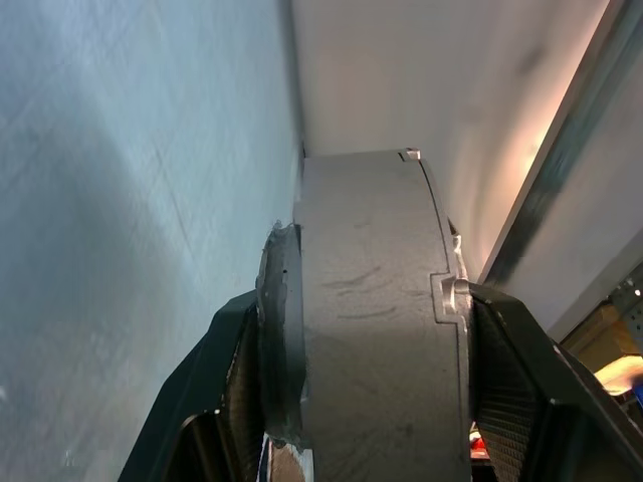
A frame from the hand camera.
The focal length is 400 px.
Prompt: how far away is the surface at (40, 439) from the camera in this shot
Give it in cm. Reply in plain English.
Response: In this image, the depth of the surface at (40, 439) is roughly 10.3cm.

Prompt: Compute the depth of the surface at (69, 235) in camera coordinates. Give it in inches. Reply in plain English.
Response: Measured from the camera, the surface at (69, 235) is 4.4in away.

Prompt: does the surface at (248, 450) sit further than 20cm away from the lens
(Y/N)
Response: N

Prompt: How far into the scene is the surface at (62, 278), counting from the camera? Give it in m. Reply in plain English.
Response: Seen from the camera, the surface at (62, 278) lies at a depth of 0.110m.

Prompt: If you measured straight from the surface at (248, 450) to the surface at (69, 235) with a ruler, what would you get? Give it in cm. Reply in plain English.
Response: The Euclidean distance from the surface at (248, 450) to the surface at (69, 235) measures 8.3cm.

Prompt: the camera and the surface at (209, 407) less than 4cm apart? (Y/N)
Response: N

